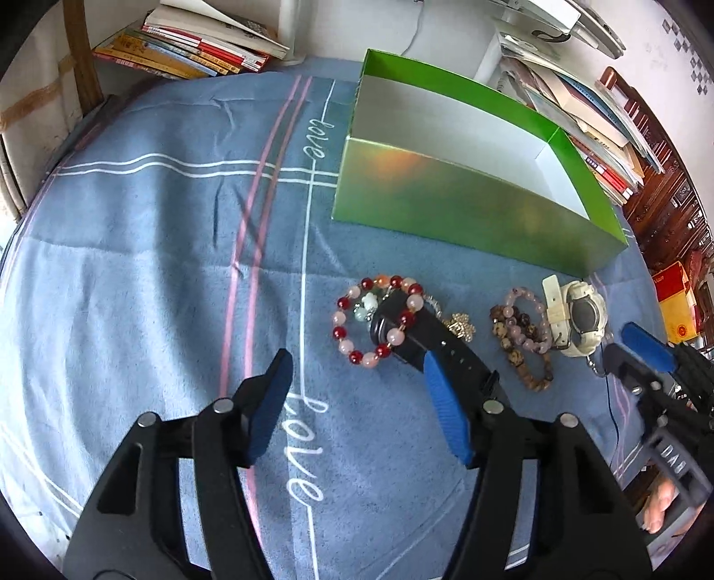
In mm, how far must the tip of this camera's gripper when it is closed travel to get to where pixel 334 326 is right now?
33

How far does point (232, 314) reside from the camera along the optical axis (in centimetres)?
15.1

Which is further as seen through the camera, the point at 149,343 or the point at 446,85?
the point at 446,85

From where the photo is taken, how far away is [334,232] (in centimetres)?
19.0

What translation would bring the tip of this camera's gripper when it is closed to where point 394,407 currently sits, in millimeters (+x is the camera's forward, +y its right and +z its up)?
(16, 22, -37)

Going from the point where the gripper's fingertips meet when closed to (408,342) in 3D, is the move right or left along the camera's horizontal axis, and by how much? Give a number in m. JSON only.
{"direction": "right", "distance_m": 0.025}

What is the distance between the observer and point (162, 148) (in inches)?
7.72

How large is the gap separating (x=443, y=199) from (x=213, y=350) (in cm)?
16.7

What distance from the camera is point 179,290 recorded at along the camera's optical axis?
149 mm

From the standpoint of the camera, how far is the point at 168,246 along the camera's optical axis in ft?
0.52

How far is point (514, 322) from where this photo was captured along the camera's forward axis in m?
0.17

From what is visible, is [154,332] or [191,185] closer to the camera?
[154,332]

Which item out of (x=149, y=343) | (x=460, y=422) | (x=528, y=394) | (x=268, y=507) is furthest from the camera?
(x=528, y=394)

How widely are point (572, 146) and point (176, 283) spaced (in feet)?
1.42

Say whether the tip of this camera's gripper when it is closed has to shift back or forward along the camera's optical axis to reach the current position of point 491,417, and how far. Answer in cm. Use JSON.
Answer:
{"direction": "back", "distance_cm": 6.7}

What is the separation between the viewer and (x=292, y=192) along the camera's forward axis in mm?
199

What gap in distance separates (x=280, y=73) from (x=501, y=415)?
0.40m

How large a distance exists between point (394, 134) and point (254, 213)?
170 mm

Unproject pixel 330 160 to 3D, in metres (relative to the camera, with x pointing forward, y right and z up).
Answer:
(0.223, -0.022, 0.107)

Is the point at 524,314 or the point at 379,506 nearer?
the point at 379,506

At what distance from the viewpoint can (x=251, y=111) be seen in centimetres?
24.1

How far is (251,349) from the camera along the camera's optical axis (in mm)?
145

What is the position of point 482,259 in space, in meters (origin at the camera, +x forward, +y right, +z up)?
(0.204, 0.102, 0.019)

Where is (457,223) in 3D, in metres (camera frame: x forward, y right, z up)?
(0.181, 0.071, 0.042)

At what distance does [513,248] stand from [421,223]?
8.5 cm

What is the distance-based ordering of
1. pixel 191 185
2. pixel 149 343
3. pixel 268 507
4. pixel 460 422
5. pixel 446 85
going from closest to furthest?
pixel 460 422
pixel 268 507
pixel 149 343
pixel 191 185
pixel 446 85

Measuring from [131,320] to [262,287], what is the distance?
96 mm
